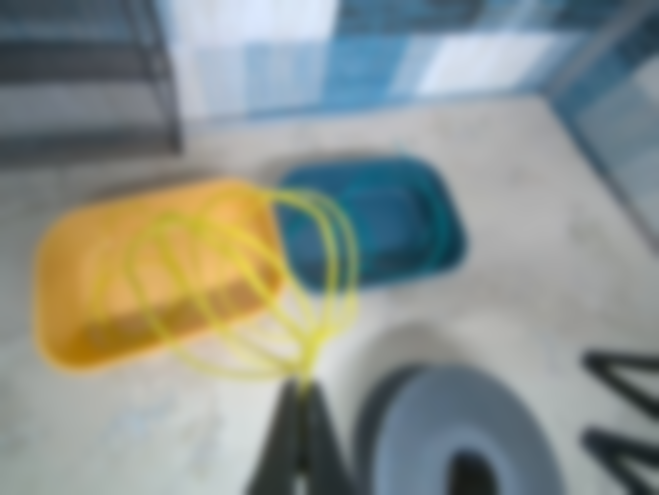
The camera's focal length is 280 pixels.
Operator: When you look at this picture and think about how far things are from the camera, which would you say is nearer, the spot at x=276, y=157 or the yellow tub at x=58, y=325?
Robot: yellow tub at x=58, y=325
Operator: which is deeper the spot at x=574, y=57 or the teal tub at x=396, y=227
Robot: spot at x=574, y=57
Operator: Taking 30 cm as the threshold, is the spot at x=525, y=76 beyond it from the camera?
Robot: Yep
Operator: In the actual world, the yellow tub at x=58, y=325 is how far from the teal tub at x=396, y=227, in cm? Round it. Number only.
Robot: 43
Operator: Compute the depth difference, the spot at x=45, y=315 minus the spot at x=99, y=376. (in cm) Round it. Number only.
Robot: -4
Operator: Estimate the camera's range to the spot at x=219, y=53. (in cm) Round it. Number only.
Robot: 37
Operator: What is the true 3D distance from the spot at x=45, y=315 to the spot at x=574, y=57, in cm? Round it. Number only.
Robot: 97
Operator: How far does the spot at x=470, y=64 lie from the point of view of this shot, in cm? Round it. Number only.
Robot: 55
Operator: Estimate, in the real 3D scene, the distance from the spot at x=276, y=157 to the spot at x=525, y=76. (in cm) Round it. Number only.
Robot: 59
